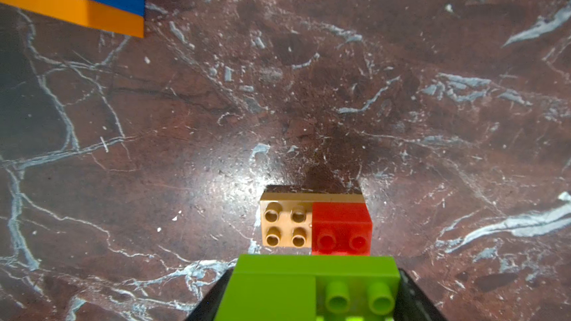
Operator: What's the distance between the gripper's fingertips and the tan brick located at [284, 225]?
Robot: 4.8 centimeters
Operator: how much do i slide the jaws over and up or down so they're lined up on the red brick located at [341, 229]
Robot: 1.4 centimeters to the right; 0.2 centimeters up
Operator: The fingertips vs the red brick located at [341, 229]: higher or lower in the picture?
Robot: lower
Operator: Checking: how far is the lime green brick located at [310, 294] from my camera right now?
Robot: 7.7 centimeters
